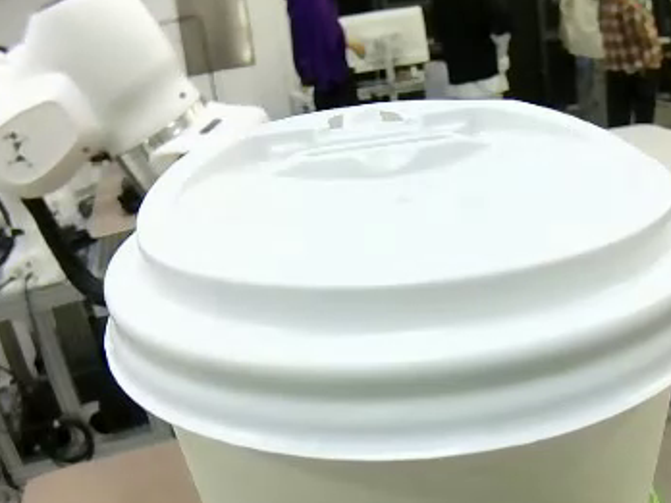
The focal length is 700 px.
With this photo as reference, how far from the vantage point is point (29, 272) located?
208.1 cm

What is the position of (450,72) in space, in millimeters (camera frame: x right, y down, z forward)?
(742, -1193, 4521)

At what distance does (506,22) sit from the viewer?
424.4 centimetres

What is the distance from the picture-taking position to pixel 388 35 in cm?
491.9

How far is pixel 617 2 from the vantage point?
164.08 inches

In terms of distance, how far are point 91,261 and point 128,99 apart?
184.1 cm

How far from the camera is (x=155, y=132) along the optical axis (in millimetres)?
524

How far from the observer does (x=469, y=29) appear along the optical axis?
4.296 m

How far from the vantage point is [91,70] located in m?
0.493

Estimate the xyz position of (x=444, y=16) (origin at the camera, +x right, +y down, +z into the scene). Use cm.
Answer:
(68.4, -153.5, 436.9)

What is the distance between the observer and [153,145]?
1.726 feet

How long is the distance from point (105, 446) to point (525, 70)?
5932mm

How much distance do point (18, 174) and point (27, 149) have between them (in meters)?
0.020

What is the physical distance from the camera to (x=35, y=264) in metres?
2.104

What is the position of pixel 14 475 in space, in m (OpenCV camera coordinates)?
(-1.096, 0.729, 2.124)
